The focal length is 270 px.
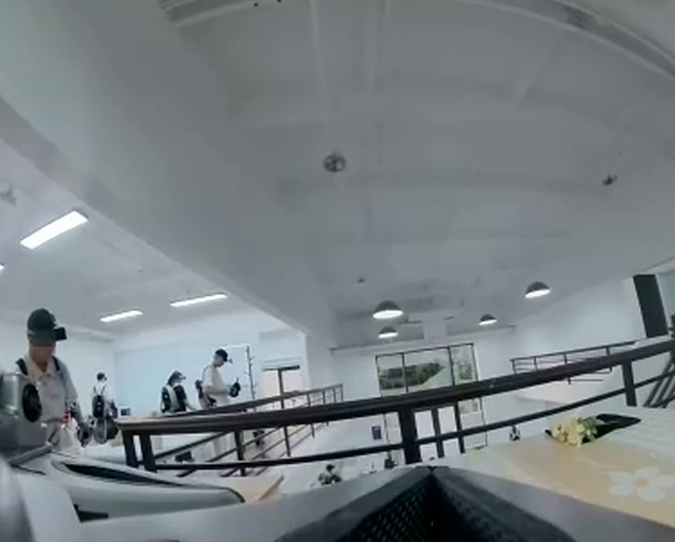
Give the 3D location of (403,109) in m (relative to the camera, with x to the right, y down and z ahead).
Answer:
(0.549, -1.630, 2.585)

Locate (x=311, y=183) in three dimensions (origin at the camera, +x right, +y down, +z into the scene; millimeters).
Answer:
(-343, -1070, 3511)

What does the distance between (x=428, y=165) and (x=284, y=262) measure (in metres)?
2.44

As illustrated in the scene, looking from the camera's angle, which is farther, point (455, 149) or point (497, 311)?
point (497, 311)

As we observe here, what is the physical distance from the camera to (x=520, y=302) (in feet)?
19.17

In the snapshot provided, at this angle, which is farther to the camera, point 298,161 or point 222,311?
point 222,311

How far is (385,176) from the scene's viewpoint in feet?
11.14

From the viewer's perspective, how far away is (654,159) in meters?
2.20

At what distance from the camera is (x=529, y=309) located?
5.69m

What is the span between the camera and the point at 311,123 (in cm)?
276.2

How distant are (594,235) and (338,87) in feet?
15.82

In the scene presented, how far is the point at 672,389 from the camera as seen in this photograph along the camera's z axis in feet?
5.24

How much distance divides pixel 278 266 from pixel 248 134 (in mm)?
1807

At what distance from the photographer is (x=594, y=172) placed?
9.165ft

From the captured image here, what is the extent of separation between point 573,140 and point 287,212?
3.82m

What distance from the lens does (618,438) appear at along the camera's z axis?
46.9 centimetres

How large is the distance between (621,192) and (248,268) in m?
5.71

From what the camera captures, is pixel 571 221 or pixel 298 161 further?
pixel 571 221

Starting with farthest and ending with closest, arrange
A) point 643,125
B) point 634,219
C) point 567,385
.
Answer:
point 567,385, point 634,219, point 643,125

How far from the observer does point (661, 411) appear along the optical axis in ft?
1.60

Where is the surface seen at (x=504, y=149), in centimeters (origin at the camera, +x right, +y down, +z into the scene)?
(187.4, -158.7, 284.0)

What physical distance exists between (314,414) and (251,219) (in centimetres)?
279.4

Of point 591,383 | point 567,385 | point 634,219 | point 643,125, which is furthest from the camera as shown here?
point 567,385
